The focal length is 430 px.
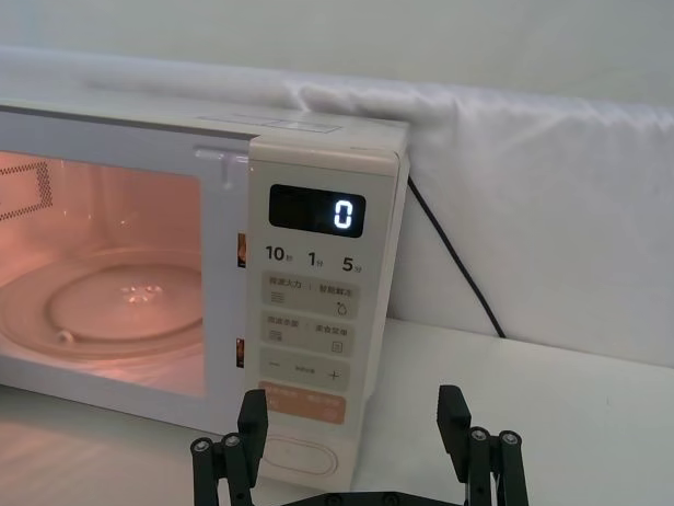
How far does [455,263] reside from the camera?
21.08 inches

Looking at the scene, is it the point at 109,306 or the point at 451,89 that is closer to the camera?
the point at 109,306

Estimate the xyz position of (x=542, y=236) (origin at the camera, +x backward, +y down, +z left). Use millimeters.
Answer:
(-499, -20, -237)

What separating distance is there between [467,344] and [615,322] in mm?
178

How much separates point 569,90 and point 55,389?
2.041 feet

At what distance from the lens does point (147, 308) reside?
431 millimetres

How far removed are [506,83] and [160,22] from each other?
0.453m

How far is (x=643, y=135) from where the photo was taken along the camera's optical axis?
438 millimetres

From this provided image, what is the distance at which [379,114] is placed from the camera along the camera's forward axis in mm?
469

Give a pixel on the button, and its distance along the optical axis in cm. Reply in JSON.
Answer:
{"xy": [301, 458], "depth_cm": 29.6}

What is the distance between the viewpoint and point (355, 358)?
0.852 ft

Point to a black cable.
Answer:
(453, 256)

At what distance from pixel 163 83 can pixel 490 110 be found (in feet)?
1.241

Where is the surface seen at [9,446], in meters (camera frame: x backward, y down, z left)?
(-0.327, 0.150, 0.254)

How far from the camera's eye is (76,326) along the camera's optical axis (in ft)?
1.281

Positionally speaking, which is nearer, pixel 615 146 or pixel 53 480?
pixel 53 480

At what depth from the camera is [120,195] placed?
572 millimetres

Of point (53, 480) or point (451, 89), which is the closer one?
point (53, 480)

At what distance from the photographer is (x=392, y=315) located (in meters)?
0.583
